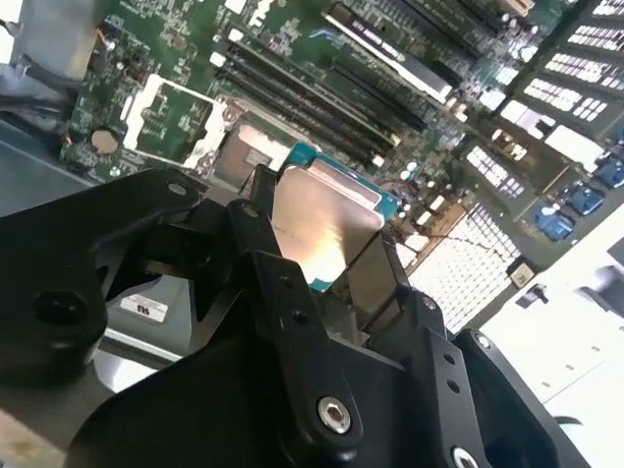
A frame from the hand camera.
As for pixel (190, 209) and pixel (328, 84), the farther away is pixel (328, 84).
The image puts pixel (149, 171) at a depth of 10.5 centimetres.
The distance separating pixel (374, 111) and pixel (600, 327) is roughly 40.3 centimetres.
